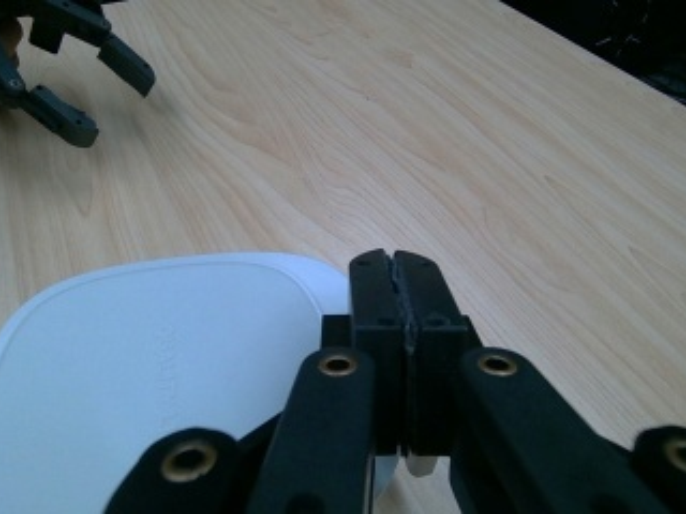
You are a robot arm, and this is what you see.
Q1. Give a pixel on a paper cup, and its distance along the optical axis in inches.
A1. I can't answer that: there isn't a paper cup in the photo.

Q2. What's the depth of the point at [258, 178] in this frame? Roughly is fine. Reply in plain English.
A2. 13 in from the camera.

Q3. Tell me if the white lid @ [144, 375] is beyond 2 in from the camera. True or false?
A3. true

